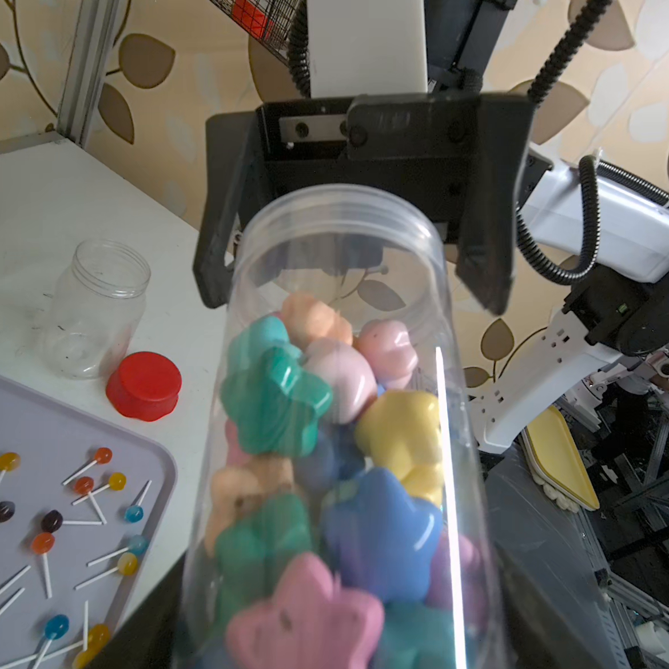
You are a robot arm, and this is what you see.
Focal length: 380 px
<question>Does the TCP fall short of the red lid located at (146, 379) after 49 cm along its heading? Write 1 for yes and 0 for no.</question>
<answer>0</answer>
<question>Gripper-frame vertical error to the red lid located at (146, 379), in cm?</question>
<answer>Move 13.3 cm down.</answer>
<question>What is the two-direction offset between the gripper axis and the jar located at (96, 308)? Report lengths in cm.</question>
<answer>You'd move 22.9 cm to the left and 4.4 cm down.</answer>
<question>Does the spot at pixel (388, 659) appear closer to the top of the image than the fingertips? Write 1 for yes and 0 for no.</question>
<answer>0.</answer>
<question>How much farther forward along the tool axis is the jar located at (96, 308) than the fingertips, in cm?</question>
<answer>Roughly 26.2 cm.</answer>
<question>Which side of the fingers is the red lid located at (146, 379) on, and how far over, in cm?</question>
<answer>Probably 21.9 cm to the left.</answer>
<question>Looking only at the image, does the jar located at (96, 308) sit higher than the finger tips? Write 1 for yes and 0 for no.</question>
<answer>1.</answer>
